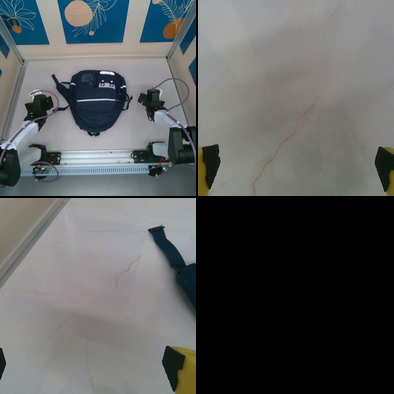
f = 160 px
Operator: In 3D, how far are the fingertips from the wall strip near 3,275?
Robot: 0.254 meters.
